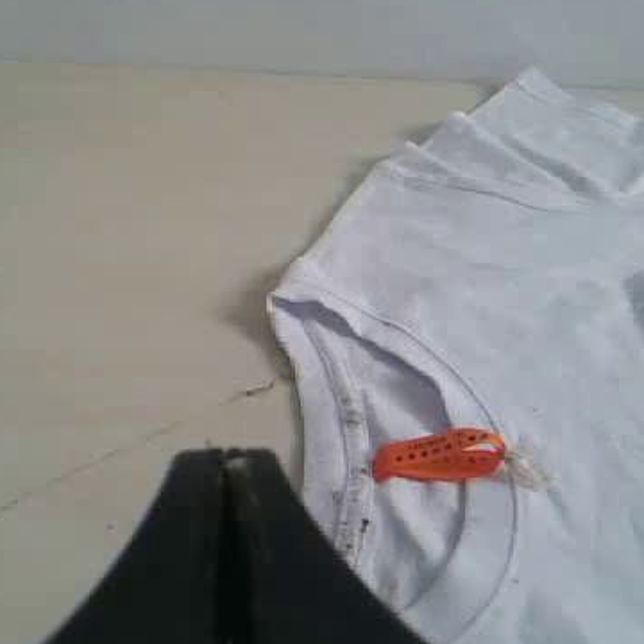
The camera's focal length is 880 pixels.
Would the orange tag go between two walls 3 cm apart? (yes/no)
Yes.
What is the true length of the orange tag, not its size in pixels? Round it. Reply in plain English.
Best guess, 5 cm.
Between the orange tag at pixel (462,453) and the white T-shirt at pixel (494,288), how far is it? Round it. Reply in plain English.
About 13 cm, straight-line.
